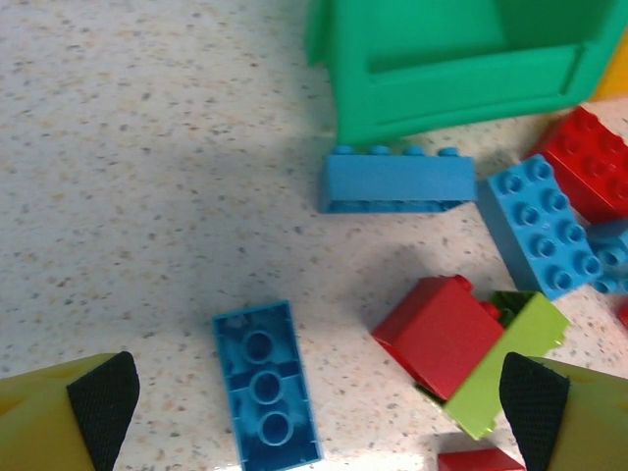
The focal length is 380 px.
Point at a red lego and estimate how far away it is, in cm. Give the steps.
Position in the image: (442, 331)
Edge pixels: (405, 297), (477, 363)
Size in the image = √((477 − 405)² + (363 − 297)²) = 98 px
True size ≈ 4.0 cm
Depth = focal length × true size / size in the image = 380 × 4.0 / 98 = 15.5 cm
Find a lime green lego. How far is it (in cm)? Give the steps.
Position in the image: (535, 333)
Edge pixels: (450, 416), (544, 297)
Size in the image = √((544 − 450)² + (416 − 297)²) = 152 px
True size ≈ 6.2 cm
Depth = focal length × true size / size in the image = 380 × 6.2 / 152 = 15.5 cm
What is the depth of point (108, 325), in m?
0.167
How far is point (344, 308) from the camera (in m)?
0.180
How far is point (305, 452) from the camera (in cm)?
15.0
